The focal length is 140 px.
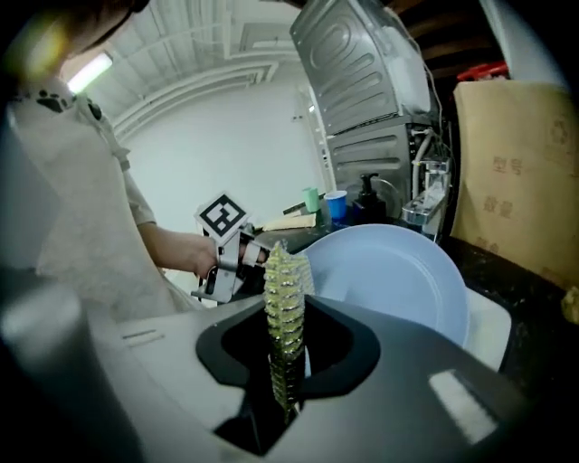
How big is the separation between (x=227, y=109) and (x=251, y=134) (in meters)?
0.543

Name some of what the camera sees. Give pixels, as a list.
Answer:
- plate [398,270]
- scrubber [284,307]

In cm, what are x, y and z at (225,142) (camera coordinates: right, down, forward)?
(-101.1, -127.1, 174.1)

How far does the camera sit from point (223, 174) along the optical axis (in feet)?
6.199

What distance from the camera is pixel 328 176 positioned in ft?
8.099

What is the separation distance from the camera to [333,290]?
0.662ft

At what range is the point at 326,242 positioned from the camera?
9.23 inches

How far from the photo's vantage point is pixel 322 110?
2.110 feet

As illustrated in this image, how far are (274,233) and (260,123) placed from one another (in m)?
2.142

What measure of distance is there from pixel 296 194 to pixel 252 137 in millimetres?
1185

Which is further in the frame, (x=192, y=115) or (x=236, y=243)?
(x=192, y=115)

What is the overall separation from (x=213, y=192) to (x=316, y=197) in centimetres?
197.5

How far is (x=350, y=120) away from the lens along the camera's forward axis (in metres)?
0.538

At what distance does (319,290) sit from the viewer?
0.222 metres

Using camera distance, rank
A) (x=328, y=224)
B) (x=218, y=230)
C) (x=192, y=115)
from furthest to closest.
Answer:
(x=192, y=115), (x=328, y=224), (x=218, y=230)

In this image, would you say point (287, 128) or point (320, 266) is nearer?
point (320, 266)

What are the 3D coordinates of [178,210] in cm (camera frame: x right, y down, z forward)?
(-181.3, -26.4, 178.9)

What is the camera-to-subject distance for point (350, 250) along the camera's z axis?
204 millimetres
